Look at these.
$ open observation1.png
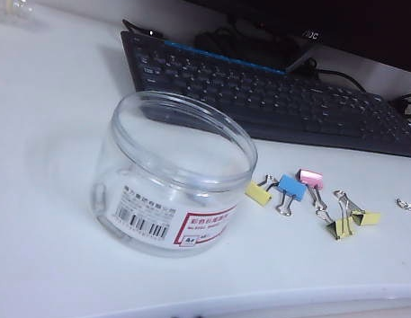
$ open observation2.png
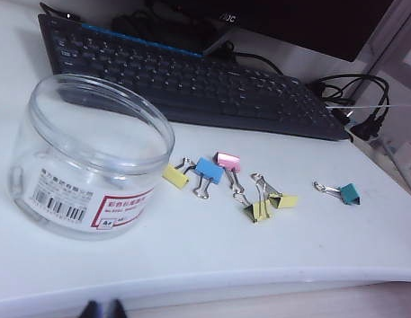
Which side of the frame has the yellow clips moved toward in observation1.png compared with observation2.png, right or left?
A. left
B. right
B
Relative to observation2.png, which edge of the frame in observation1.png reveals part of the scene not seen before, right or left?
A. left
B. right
A
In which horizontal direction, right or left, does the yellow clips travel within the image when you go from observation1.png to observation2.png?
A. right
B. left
B
